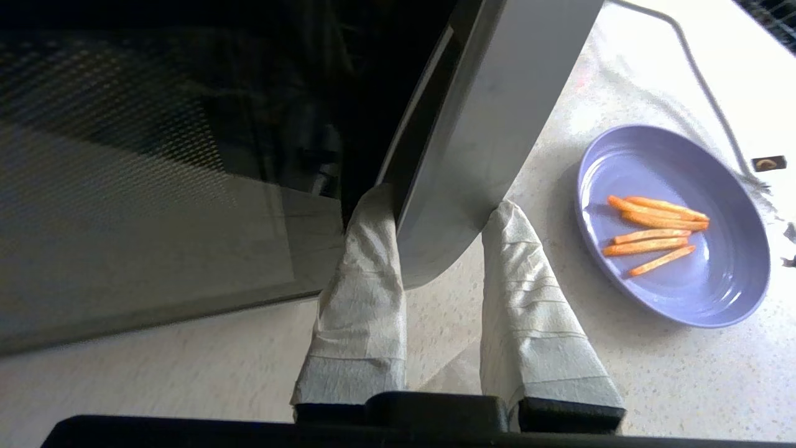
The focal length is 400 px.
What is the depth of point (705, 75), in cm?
46.7
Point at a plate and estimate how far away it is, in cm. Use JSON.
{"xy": [703, 290], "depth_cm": 35.6}
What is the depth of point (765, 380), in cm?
34.7
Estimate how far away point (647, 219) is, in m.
0.36
